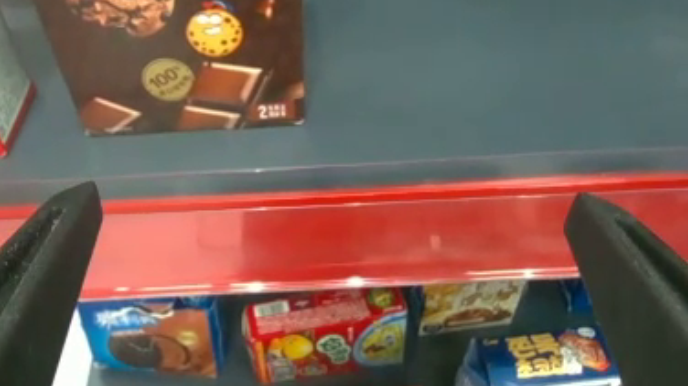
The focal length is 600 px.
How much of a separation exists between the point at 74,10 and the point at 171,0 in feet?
0.101

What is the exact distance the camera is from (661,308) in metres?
0.099

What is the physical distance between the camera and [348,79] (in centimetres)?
25.5

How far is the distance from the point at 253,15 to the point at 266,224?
0.229 ft

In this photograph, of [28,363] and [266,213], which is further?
[266,213]

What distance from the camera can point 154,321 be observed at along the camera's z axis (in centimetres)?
50.3

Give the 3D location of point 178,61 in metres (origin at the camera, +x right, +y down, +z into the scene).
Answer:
(-0.057, -0.045, 0.204)

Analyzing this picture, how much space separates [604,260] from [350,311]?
0.403 meters

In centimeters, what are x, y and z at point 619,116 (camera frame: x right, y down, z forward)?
(10.7, -2.9, 24.9)

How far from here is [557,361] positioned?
0.431 meters

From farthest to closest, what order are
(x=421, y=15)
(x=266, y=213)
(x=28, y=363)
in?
(x=421, y=15)
(x=266, y=213)
(x=28, y=363)

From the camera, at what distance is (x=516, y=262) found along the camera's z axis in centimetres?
22.9

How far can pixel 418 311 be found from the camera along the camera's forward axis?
56.3 centimetres

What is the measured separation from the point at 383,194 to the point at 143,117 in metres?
0.092

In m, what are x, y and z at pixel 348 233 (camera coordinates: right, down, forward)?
(0.001, 0.015, 0.217)

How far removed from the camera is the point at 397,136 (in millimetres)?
233

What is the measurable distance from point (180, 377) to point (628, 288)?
1.635 feet

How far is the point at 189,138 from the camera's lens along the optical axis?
224 millimetres

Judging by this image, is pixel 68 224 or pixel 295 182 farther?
pixel 295 182

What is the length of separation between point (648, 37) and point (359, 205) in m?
0.164

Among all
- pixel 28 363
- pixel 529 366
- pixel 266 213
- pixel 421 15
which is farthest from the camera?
pixel 529 366

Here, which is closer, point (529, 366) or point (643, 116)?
point (643, 116)

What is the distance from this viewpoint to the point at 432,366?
0.557 m
